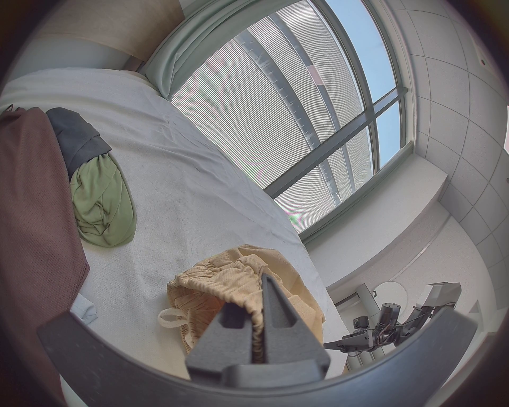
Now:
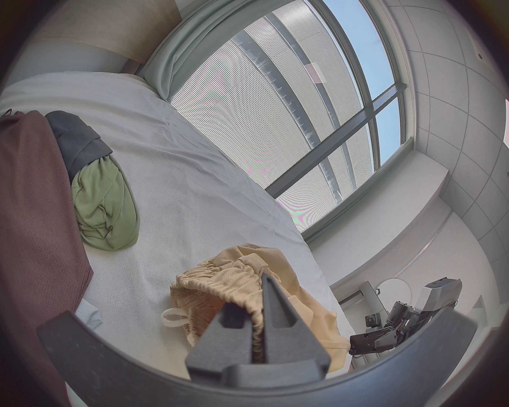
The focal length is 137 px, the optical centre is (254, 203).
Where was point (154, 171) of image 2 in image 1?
[153, 169]
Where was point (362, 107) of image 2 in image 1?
[362, 110]
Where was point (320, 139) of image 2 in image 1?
[320, 140]
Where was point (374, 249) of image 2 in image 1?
[371, 252]
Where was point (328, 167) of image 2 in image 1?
[327, 169]
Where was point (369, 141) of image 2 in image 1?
[369, 143]
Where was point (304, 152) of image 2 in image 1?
[304, 154]
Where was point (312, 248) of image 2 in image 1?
[309, 250]
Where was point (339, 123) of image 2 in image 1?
[340, 125]
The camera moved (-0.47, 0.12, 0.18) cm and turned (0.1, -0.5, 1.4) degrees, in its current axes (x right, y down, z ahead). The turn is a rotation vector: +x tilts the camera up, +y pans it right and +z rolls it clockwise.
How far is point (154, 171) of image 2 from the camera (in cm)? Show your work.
Match in image 1: (153, 169)
Lens distortion: too large to triangulate
Depth ≈ 27.9 cm
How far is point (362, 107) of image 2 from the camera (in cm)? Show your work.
Match in image 1: (362, 110)
Lens distortion: too large to triangulate
Depth ≈ 118.5 cm
